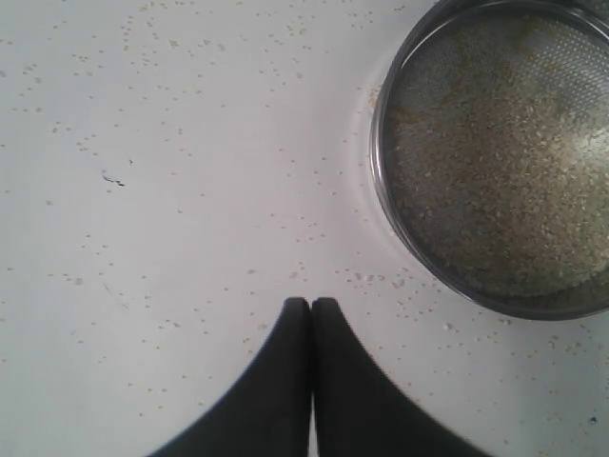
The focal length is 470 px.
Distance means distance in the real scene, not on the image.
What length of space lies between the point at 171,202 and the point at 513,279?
0.234 metres

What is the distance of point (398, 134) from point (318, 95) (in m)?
0.060

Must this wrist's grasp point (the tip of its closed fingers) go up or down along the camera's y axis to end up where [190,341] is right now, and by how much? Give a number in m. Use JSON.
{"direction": "down", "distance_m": 0.057}

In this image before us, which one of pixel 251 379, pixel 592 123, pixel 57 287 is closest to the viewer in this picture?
pixel 251 379

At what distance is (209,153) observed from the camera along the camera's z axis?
1.022 ft

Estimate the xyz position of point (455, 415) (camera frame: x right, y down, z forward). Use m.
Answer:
(0.104, 0.142, 0.323)

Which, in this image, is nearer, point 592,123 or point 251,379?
point 251,379

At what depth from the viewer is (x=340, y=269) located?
0.317m

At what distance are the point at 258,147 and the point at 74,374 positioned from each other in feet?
0.624

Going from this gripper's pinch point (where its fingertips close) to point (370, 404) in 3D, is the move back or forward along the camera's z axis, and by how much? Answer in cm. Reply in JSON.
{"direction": "back", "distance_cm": 4.8}

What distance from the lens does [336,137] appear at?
1.040 ft

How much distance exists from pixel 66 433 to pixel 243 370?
12.0cm

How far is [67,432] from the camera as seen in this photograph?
1.007ft

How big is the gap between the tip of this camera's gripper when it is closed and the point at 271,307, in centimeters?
19.9

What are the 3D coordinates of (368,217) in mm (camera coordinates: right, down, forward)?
(44, 7, 318)

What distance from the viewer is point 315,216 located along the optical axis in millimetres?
316

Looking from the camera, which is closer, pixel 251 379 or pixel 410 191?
pixel 251 379

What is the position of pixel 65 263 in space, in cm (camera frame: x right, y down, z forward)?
(-15.4, 3.6, 30.6)

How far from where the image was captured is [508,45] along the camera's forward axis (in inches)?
12.72

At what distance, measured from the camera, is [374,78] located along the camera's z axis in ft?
1.044

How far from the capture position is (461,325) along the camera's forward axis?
0.322m

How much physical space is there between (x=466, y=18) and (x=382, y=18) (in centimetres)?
5.7

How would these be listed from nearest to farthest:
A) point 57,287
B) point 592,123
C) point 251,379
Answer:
point 251,379 < point 57,287 < point 592,123

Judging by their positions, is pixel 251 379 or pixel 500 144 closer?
pixel 251 379

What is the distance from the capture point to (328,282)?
1.039ft

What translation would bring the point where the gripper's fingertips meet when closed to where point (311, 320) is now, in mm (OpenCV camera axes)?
(0, -7, -18)

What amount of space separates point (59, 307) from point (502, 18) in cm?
35.3
